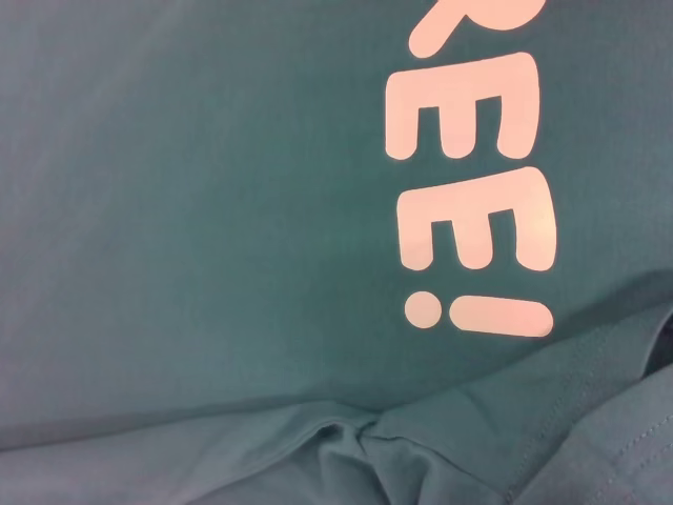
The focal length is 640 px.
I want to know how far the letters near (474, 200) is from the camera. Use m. Somewhere near 0.23 metres.
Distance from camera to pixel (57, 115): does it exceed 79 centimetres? no
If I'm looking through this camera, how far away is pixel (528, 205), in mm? I'd estimate 223 millimetres.
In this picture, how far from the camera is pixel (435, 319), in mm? Maybe 240 millimetres.
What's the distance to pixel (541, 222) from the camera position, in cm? 22 centimetres or so.
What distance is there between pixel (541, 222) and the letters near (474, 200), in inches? Approximately 1 inch.
